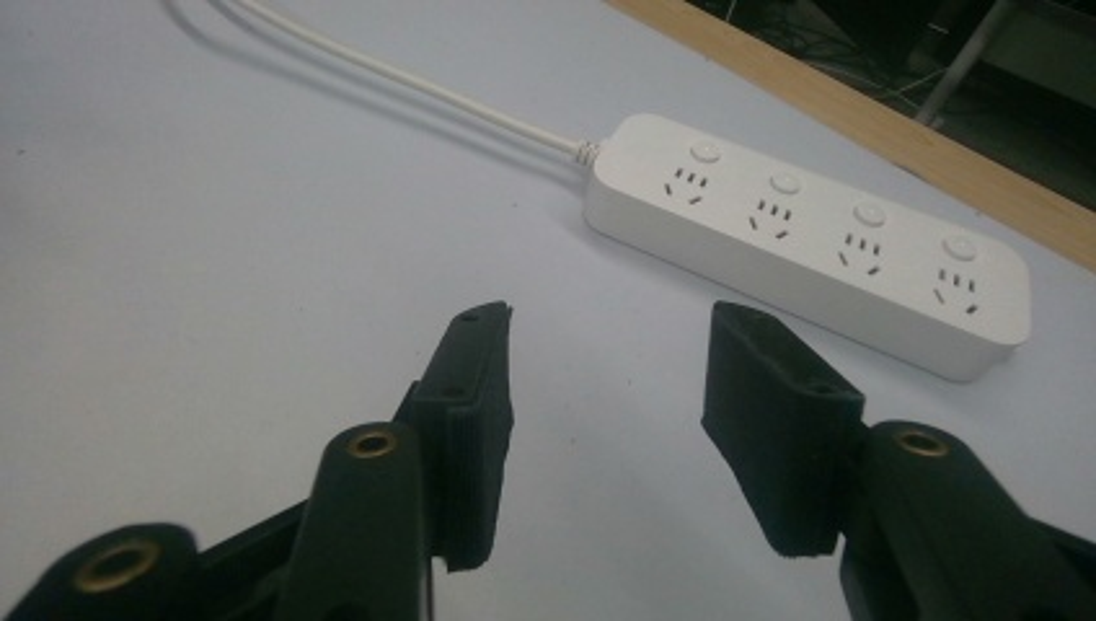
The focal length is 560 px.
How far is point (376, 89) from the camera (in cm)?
34.1
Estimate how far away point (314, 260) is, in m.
0.258
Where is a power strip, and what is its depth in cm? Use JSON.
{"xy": [916, 285], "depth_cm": 24.0}
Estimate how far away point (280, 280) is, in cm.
24.9
